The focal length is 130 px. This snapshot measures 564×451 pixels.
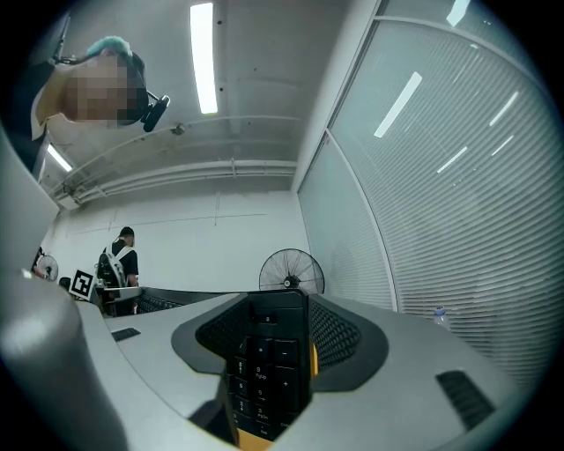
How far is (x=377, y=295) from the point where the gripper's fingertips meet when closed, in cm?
94.8

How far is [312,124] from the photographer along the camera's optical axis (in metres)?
1.223

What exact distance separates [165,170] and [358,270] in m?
2.565

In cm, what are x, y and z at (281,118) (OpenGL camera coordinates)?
(-1.3, 169.5, -175.7)

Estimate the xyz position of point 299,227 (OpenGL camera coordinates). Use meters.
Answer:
(0.242, -0.020, -1.905)

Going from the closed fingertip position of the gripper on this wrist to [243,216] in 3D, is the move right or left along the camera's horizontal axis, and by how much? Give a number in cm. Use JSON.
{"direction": "left", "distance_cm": 57.6}

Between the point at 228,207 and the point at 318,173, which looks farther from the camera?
the point at 228,207

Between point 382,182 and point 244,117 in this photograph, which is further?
point 244,117

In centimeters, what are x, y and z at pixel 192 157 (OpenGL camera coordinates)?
(-157.3, 121.3, -192.4)

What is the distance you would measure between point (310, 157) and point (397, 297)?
1474 mm

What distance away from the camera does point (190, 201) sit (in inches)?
74.16

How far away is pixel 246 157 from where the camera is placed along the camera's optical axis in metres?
2.180

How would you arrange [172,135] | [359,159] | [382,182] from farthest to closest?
[172,135] > [359,159] > [382,182]

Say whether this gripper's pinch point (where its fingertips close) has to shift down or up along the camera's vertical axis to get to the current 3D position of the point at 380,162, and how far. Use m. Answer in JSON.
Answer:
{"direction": "up", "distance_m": 0.421}

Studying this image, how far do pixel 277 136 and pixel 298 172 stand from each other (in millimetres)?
918

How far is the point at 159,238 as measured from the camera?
156.8 centimetres

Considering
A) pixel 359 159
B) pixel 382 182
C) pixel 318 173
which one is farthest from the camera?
pixel 318 173

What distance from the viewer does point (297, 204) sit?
1963 millimetres

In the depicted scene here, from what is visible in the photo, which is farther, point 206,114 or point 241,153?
point 241,153

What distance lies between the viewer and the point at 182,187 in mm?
1944

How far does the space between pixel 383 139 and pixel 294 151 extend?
1.533 m

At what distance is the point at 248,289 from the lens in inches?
61.97

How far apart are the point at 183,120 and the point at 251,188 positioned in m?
1.550

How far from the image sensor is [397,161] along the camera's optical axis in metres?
0.516

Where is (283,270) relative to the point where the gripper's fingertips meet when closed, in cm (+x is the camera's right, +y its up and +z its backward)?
(1.7, -43.6, -131.2)

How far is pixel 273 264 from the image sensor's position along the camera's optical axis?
4.740ft

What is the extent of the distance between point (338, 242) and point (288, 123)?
2.030m
